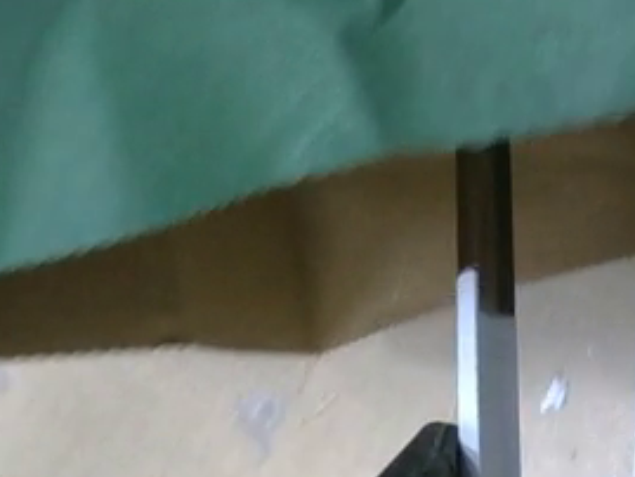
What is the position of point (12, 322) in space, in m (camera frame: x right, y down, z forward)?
(-0.043, 0.013, 0.166)

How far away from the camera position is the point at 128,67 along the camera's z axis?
117 mm

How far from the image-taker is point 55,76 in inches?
4.94

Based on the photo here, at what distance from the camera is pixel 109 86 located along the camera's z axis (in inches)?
4.65

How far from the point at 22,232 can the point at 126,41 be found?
0.024 metres

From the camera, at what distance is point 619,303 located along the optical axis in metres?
0.204

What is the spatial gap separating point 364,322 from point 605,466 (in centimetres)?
6.2

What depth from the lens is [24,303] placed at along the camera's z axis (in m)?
0.167

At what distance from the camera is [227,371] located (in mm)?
275

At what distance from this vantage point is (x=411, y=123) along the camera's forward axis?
0.094 meters

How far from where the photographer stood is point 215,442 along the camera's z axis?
0.277 meters

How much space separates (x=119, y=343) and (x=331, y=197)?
0.196 feet

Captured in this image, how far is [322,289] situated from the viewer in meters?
0.227

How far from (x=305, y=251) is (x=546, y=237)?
0.051 metres

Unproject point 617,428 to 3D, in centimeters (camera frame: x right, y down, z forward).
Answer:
(6.1, 3.9, 20.3)

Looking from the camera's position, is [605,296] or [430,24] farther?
[605,296]

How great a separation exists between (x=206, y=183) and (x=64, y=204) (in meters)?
0.021

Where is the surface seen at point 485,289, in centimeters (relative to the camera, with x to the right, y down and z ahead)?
(2.2, 0.7, 13.5)
